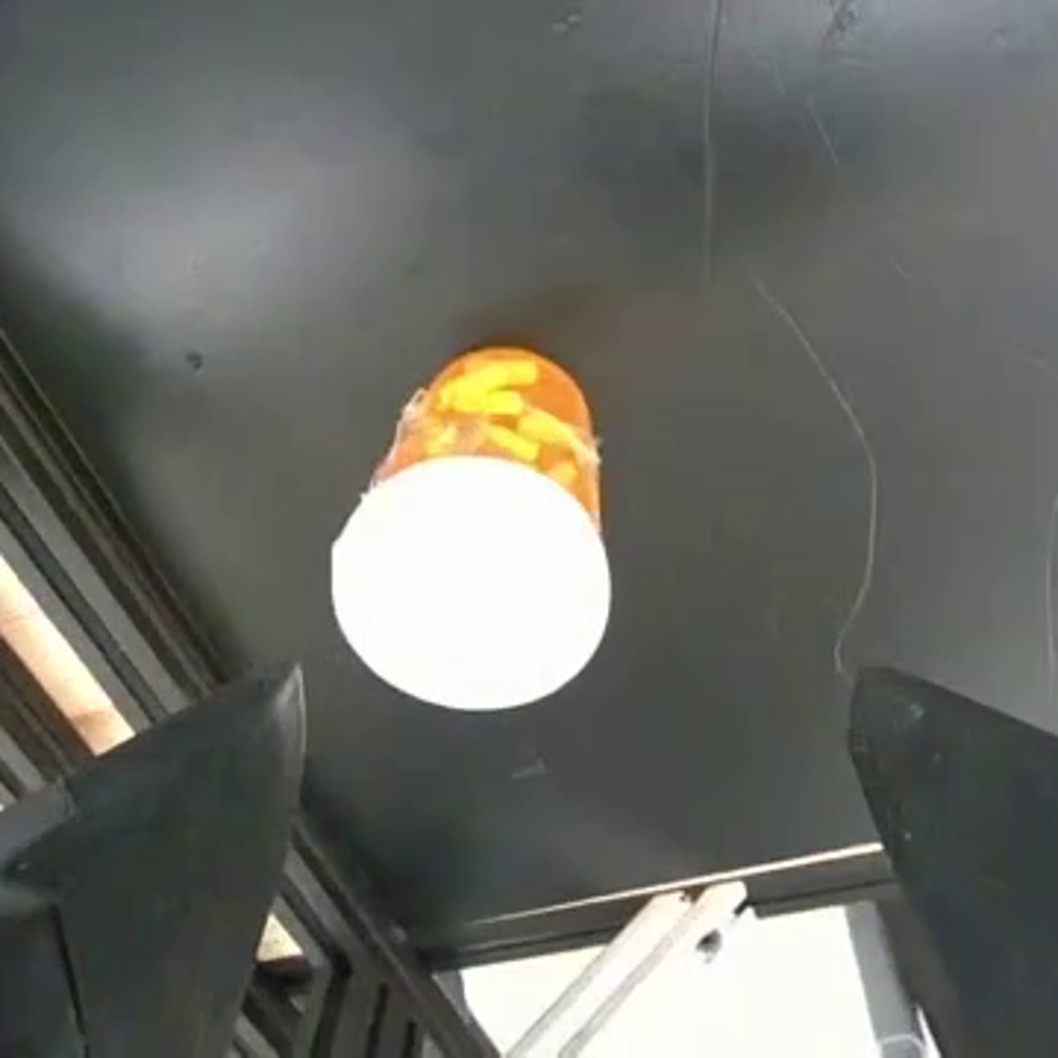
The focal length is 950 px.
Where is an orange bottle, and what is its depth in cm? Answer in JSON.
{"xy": [486, 530], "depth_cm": 14.4}
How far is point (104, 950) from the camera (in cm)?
6.3
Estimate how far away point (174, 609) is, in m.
0.234
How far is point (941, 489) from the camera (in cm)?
20.6
